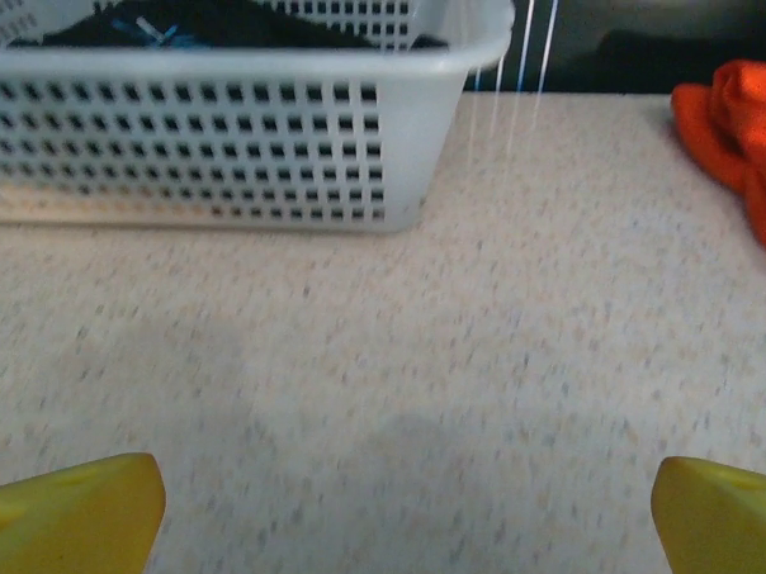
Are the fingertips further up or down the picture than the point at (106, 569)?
up
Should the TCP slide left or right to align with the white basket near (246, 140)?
left
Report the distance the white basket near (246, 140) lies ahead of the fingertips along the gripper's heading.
approximately 0.149 m
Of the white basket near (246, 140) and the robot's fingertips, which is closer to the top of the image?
the white basket near (246, 140)
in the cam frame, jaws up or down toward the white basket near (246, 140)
up
